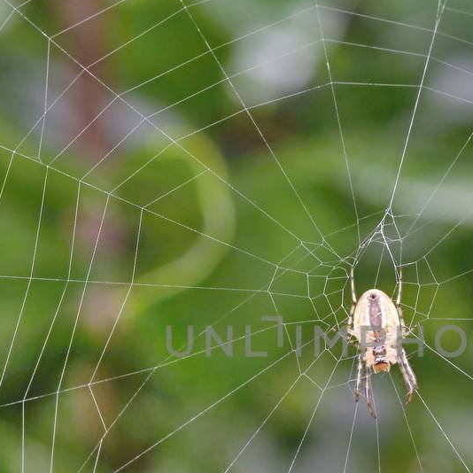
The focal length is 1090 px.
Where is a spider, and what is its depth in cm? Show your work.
Location: (378, 338)
Edges: (354, 267), (376, 417)
Size in the image = sqrt((376 - 354)^2 + (417 - 267)^2) = 152 px
Real size: about 1.5 cm
Depth = focal length * real size / size in the image = 1090 * 1.5 / 152 = 10.8 cm
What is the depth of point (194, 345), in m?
0.074
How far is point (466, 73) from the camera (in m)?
0.074
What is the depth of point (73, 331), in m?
0.073
